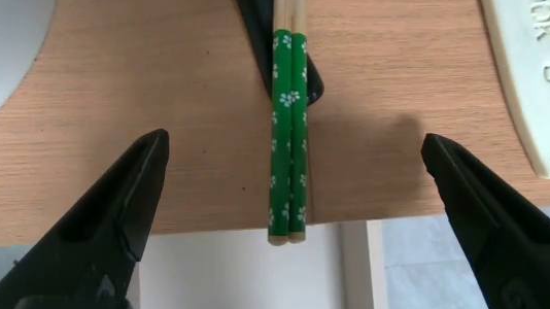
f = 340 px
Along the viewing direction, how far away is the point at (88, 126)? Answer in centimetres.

Roughly 13.9 cm.

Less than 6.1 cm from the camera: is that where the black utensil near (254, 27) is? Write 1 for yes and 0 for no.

0

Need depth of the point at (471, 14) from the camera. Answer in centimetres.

That's 15.2 cm.

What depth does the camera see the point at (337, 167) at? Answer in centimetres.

It's about 14.3 cm away.

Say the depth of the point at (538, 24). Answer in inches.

Its depth is about 5.7 in.

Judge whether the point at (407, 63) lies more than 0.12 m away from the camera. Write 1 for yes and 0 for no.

1

